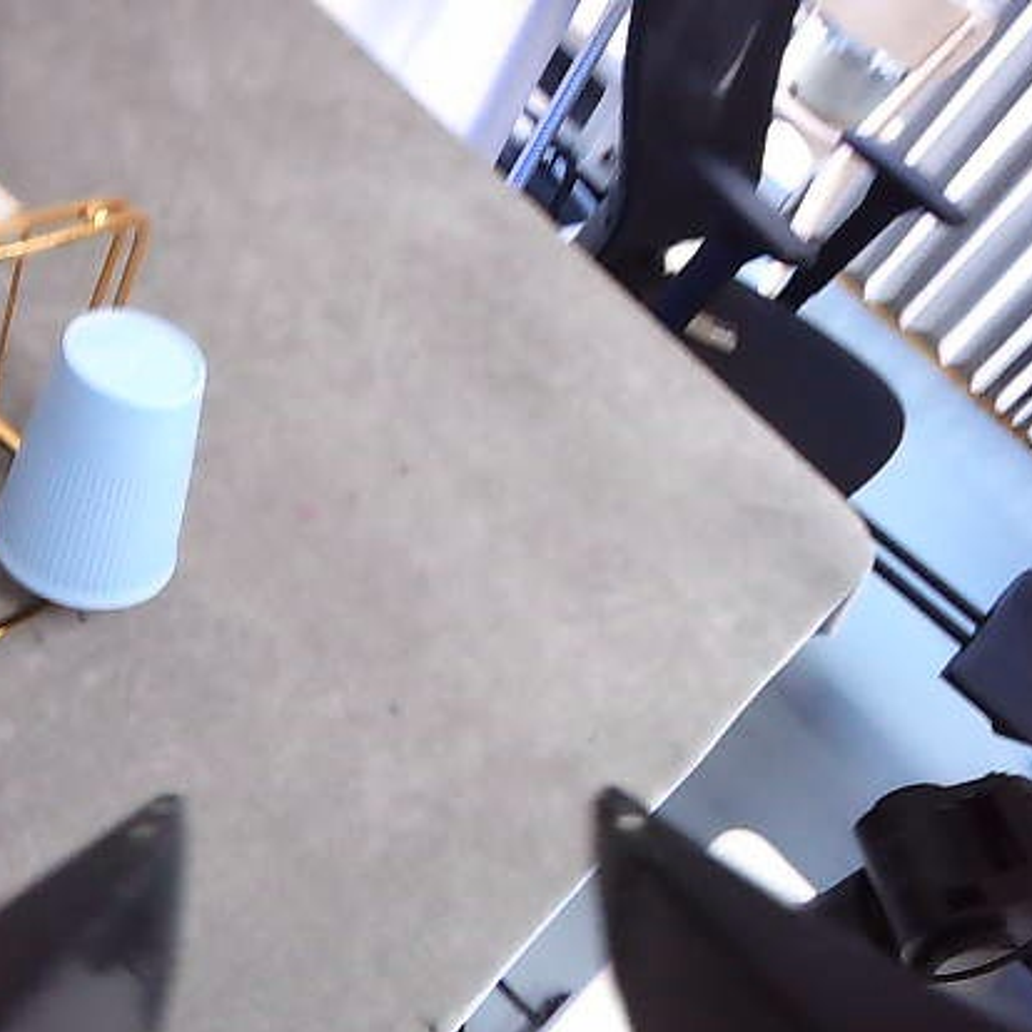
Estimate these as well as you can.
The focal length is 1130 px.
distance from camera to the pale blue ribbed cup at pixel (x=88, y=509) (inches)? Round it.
Its depth is about 19 inches.
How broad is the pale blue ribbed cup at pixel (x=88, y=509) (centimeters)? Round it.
Looks like 7 centimeters.
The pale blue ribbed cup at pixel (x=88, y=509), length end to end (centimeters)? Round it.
It measures roughly 13 centimeters.
